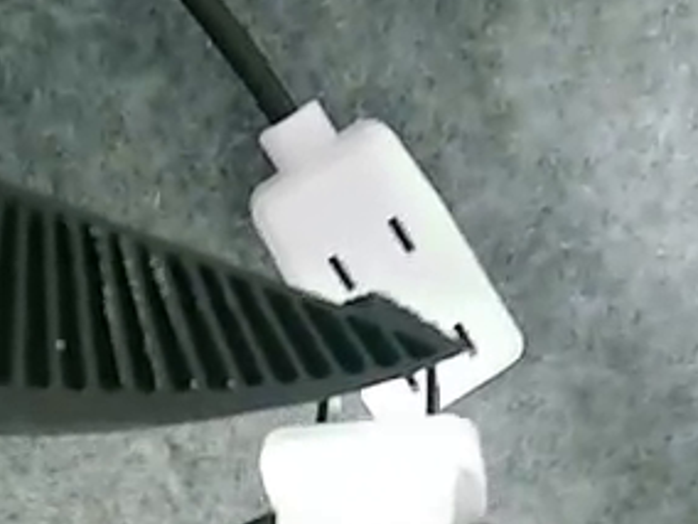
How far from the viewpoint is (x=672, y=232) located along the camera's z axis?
0.214 metres

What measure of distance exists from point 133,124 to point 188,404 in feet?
0.352

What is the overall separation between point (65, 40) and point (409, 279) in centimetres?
7.3

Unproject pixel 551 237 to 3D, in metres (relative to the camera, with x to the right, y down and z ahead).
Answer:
(0.039, -0.005, 0.213)

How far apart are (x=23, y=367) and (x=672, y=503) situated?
0.534 feet

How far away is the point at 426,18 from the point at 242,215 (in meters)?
0.049

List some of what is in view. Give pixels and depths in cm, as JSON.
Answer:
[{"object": "white two-prong plug", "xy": [367, 512], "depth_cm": 11.0}, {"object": "white outlet socket", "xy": [374, 242], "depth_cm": 19.2}]

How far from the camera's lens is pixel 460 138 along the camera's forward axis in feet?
0.687

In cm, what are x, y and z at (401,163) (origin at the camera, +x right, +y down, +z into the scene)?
(0.9, -1.7, 19.1)

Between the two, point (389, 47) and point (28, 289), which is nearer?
point (28, 289)

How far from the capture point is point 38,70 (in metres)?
0.204

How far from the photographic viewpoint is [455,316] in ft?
0.640

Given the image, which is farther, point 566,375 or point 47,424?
point 566,375

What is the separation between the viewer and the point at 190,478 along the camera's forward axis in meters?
0.217

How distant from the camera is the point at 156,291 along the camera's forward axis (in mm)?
111

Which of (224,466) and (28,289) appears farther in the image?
(224,466)

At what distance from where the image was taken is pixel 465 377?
198mm

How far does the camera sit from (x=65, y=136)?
0.206 meters
